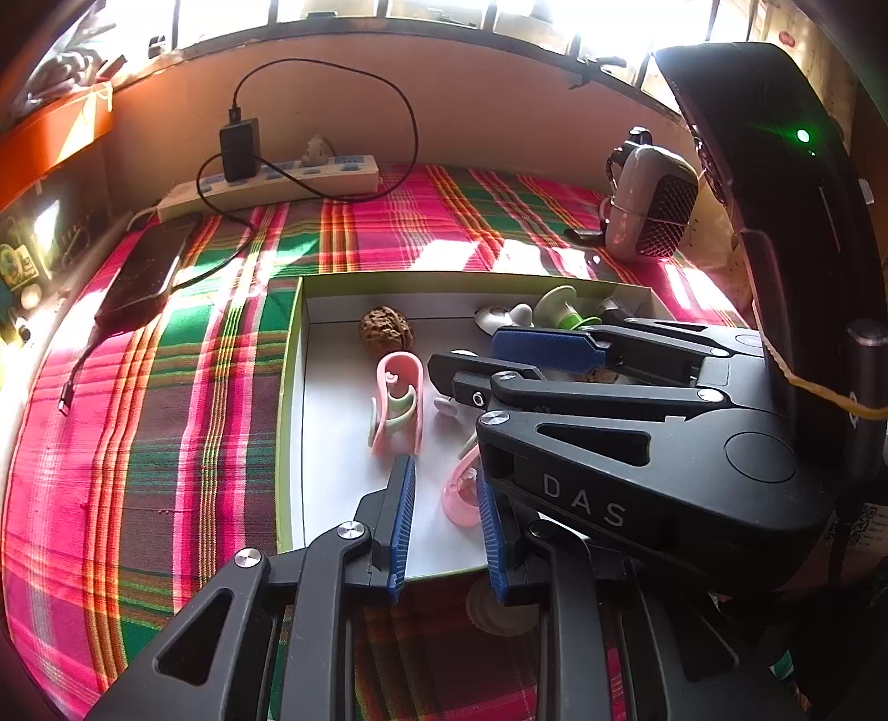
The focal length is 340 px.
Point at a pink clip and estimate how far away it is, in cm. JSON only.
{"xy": [399, 371], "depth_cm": 16.0}
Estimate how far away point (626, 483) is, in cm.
5.0
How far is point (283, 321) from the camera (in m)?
0.188
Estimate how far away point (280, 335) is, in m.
0.182
